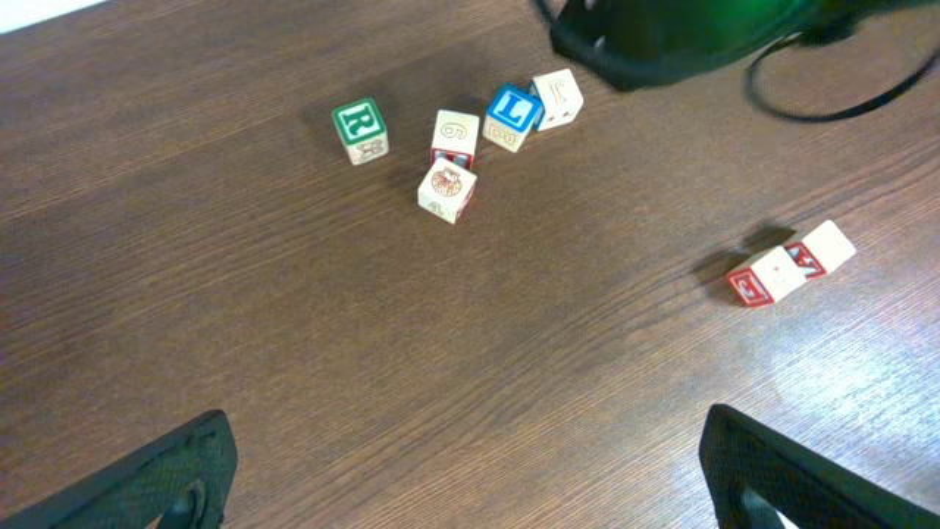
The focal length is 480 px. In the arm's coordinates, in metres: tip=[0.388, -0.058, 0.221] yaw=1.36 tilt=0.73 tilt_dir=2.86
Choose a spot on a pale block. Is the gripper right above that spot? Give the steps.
Pale block: pixel (445, 191)
Where the gripper would land: (446, 408)
Gap right in the image ≈ -0.003 m
Gap up in the image ≈ 0.140 m
Image right, in the arm's axes = (cos(yaw), sin(yaw)) = (cos(1.36), sin(1.36)) = (0.209, 0.978)
Image up, in the arm's axes = (-sin(yaw), cos(yaw)) = (-0.978, 0.209)
Move = gap right * image right + gap up * image up = -0.003 * (0.209, 0.978) + 0.140 * (-0.978, 0.209) = (-0.138, 0.026) m
Goal = tip + move = (0.388, -0.058) + (-0.138, 0.026) = (0.250, -0.032) m
Length of the move = sqrt((-0.138)^2 + 0.026^2) = 0.140 m
Lined up (within 0.02 m)? 0.140 >= 0.02, so no
